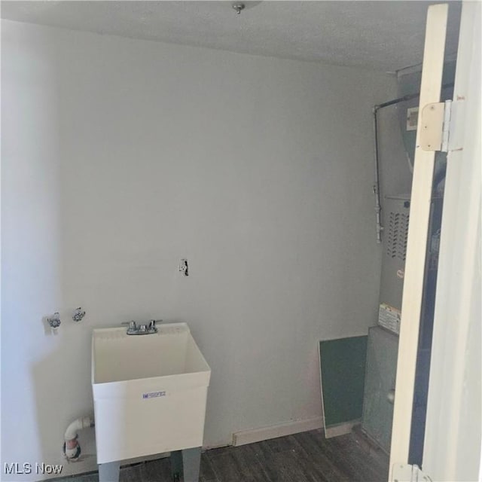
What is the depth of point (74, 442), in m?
1.989
